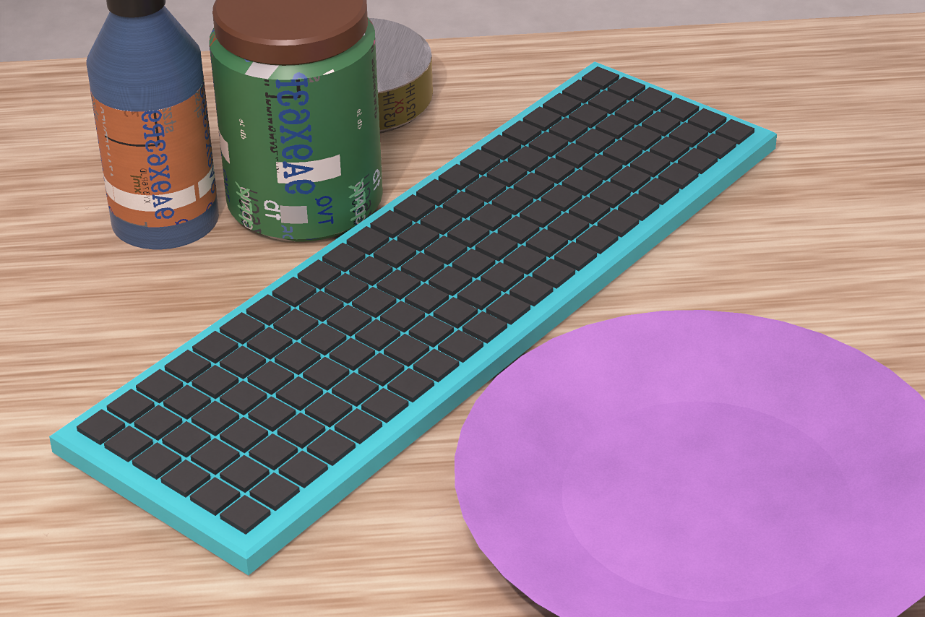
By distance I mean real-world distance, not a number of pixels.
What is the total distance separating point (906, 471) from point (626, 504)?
12.9 centimetres

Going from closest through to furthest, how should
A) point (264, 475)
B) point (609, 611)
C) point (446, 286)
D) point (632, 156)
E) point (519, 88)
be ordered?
point (609, 611) < point (264, 475) < point (446, 286) < point (632, 156) < point (519, 88)

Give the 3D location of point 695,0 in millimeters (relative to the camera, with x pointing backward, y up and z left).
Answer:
(-2643, 419, -317)

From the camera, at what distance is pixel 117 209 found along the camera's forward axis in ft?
3.443

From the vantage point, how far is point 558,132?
1110 millimetres

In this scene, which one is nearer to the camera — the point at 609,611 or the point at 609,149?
the point at 609,611

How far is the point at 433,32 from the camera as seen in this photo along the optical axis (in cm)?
258.4

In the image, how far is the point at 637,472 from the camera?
90.4 centimetres

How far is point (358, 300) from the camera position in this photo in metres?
0.989

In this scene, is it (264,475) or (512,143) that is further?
(512,143)

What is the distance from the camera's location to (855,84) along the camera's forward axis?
1.178m

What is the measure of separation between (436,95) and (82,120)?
0.695ft

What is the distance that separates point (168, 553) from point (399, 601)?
0.359 ft

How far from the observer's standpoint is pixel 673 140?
110.2cm

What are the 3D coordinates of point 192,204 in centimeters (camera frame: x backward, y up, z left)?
(-104.6, 5.6, 14.5)

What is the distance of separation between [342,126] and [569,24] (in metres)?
1.619

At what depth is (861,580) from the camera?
2.751 feet
